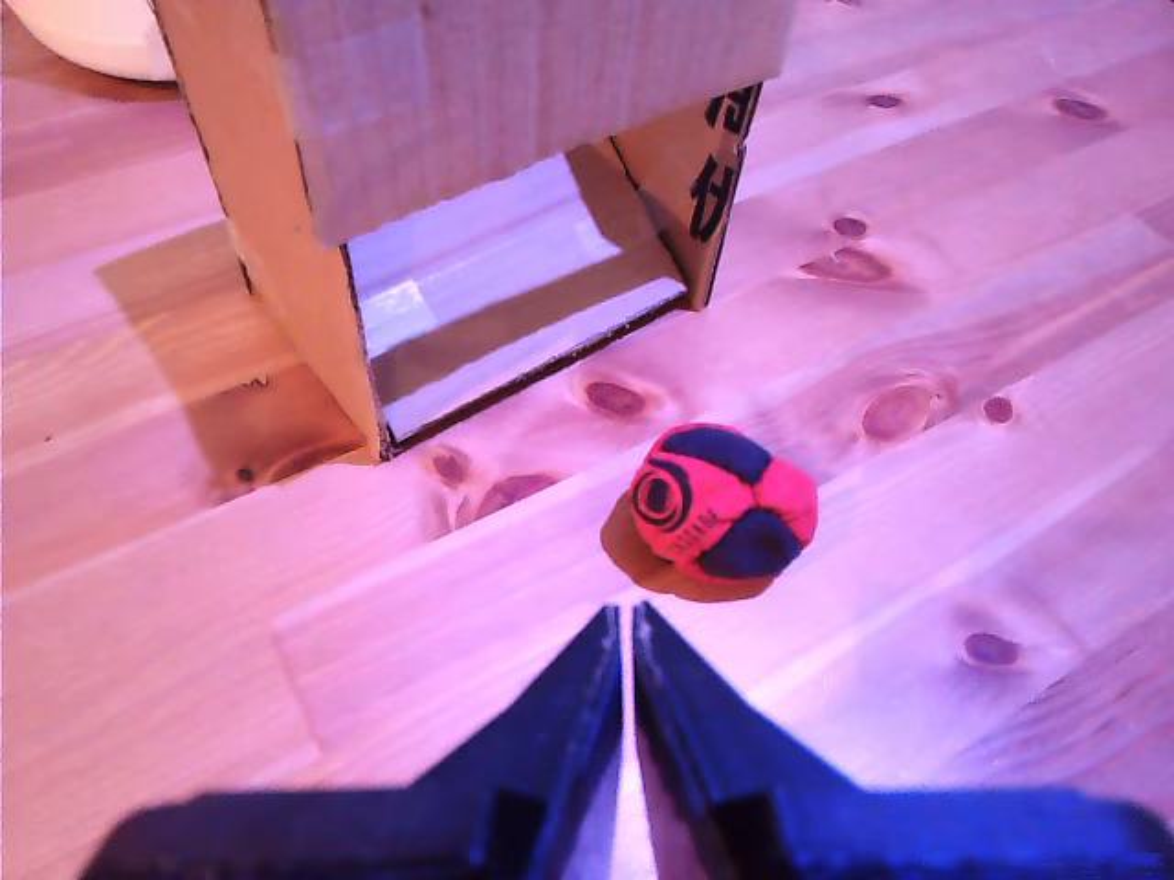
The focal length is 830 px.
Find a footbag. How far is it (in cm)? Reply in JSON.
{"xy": [723, 503], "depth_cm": 24.2}
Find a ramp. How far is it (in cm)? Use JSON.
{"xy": [496, 296], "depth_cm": 31.0}
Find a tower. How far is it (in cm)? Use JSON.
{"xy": [457, 110], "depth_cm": 19.7}
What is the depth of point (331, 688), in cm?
24.7
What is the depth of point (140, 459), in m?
0.29
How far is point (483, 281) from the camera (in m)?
0.31
